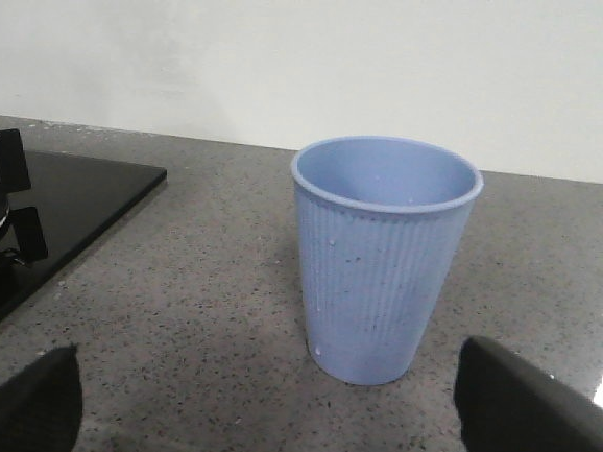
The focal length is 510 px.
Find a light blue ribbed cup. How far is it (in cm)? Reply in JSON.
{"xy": [392, 239], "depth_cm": 19.3}
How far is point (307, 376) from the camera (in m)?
0.259
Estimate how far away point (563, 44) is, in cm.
42.0
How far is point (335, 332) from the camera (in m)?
0.234
